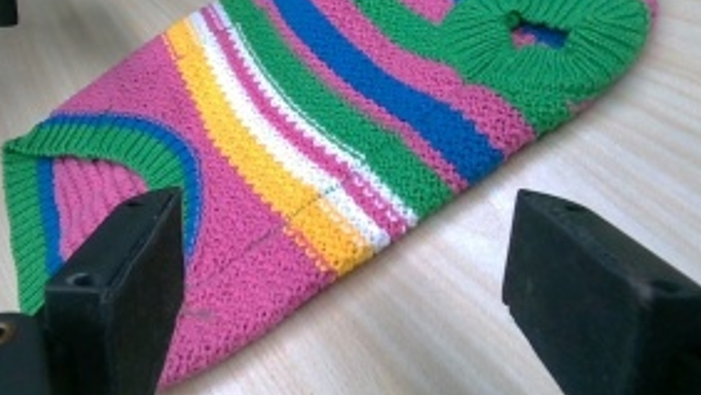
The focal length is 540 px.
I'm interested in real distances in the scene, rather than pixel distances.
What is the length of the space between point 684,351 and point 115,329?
0.07 metres

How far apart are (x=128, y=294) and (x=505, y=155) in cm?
13.6

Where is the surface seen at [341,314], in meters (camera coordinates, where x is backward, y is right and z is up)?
(-0.168, -0.003, -0.036)

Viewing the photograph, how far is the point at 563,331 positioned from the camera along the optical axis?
0.282ft

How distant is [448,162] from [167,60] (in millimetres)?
142

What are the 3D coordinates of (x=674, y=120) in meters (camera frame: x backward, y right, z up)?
(-0.176, 0.098, 0.024)

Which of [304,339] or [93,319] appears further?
[304,339]

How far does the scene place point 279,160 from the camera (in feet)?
0.64

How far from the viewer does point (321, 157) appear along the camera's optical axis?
0.19 m

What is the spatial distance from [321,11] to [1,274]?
0.570ft

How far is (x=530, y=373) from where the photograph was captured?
0.15 metres

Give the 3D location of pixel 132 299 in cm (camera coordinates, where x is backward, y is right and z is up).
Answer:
(-7.1, -2.9, -1.4)

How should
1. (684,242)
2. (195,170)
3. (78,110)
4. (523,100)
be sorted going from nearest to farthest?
(684,242), (523,100), (195,170), (78,110)

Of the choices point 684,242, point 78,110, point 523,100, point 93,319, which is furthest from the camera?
point 78,110

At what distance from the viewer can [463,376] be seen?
0.15m

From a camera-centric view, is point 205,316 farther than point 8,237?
No

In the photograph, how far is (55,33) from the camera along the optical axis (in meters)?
0.30

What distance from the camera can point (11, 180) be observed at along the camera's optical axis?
23.0 centimetres

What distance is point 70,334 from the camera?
2.50 inches

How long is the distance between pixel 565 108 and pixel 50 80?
0.25 metres

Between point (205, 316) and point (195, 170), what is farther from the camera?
point (195, 170)

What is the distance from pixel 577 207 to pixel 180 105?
17.8cm

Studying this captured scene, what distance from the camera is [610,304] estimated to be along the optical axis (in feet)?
0.24
